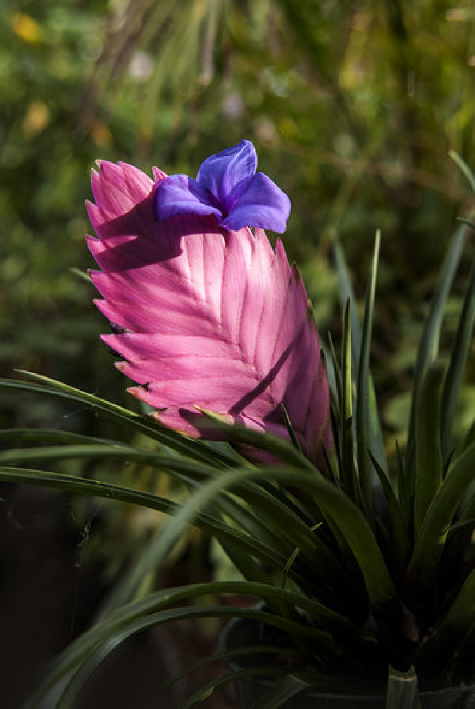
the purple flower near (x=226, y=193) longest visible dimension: 0.035 m
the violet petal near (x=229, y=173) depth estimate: 0.297 m
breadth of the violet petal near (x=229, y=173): 0.017 m
